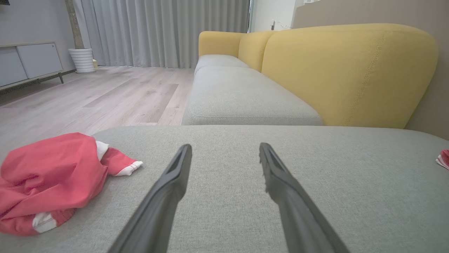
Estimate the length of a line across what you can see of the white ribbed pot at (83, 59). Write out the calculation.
True span ~ 27.1 cm
Opposite edges: (74, 61), (92, 58)
Span in the image = sqrt((92 - 74)**2 + (61 - 58)**2) = 18 px
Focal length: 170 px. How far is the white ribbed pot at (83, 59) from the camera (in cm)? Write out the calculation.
Depth = focal length * true span / span in the image = 170 * 27.1 / 18 = 255.9 cm
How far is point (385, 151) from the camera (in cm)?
37.3
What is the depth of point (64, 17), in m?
2.454
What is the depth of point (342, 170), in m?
0.305
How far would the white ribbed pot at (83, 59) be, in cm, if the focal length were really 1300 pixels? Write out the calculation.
Depth = focal length * true span / span in the image = 1300 * 27.1 / 18 = 1957.2 cm
